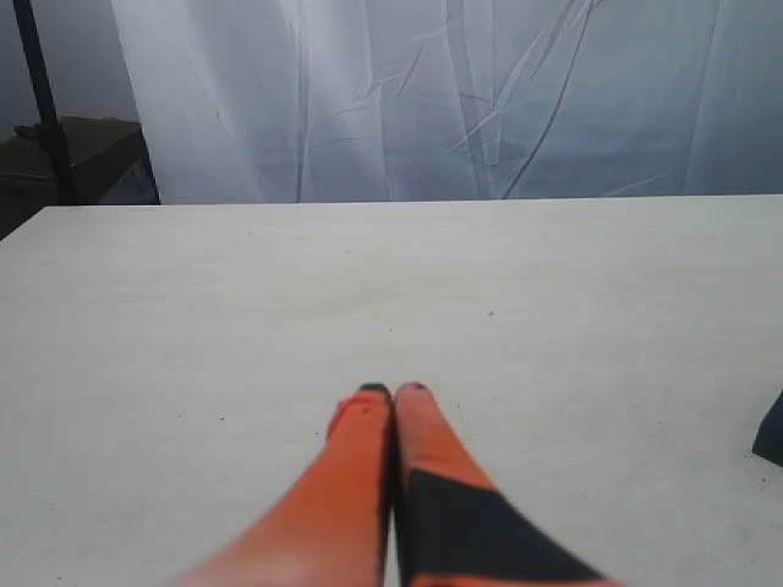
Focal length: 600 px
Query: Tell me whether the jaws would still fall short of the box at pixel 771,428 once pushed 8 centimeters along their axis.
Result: Yes.
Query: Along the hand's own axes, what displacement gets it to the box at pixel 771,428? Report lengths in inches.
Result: Shift 8.6 inches to the right, 5.5 inches down and 7.7 inches forward.
